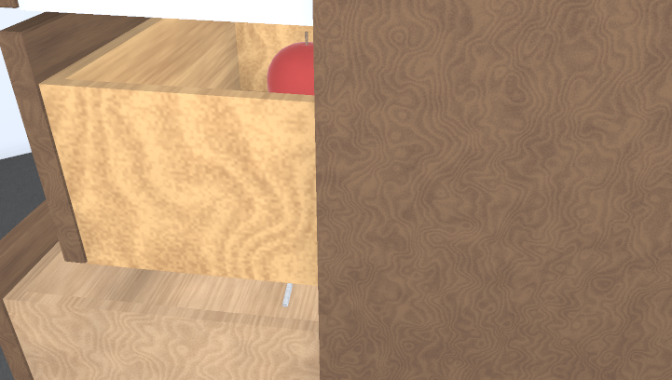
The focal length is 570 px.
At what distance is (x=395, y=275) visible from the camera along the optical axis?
0.277m

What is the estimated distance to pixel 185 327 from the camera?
0.337 metres

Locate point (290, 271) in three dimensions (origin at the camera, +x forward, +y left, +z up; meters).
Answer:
(0.303, 0.024, -0.043)

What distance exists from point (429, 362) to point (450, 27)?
7.02 inches

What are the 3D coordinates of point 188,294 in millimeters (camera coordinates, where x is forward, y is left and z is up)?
(501, 127, -90)

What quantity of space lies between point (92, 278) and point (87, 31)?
0.200 metres

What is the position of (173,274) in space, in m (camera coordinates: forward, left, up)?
(0.524, 0.146, -0.076)

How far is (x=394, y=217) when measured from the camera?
0.260m

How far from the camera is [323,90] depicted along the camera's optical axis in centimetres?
23.4

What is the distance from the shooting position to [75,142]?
0.925 feet

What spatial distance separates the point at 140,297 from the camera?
1.634ft

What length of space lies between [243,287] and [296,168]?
0.869 ft

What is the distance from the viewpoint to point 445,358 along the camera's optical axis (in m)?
0.301

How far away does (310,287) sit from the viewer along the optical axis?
508 millimetres

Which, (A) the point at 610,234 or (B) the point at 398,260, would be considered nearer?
(A) the point at 610,234

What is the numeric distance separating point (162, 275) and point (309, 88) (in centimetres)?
22.1

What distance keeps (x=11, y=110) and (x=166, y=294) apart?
235.0cm

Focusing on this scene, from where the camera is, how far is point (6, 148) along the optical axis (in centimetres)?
251.8

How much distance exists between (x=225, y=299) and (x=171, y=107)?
267 mm
